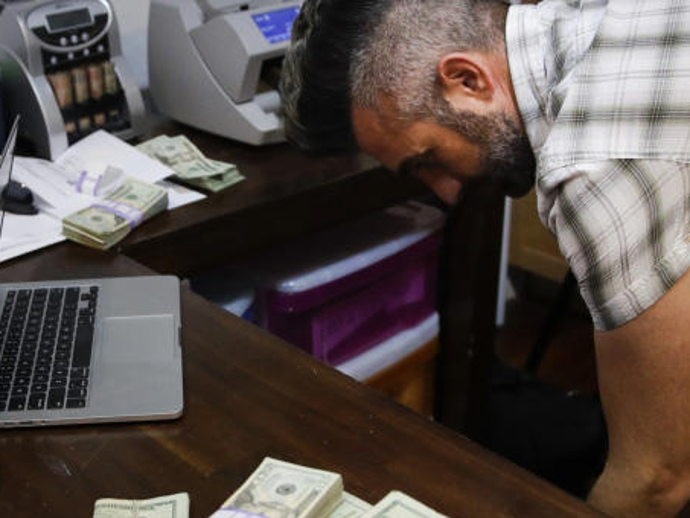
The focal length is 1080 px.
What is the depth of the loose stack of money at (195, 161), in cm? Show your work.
Endpoints: (148, 139), (230, 187)
Physical size ≈ 15.9 cm
Apparent size = √((230 - 148)² + (187 - 139)²) = 95 px
Depth = focal length × physical size / apparent size = 1080 × 15.9 / 95 = 180.8 cm
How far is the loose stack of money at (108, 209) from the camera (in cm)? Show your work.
Endpoints: (74, 243), (158, 184)
Physical size ≈ 15.4 cm
Apparent size = √((158 - 74)² + (243 - 184)²) = 103 px
Depth = focal length × physical size / apparent size = 1080 × 15.4 / 103 = 161.5 cm
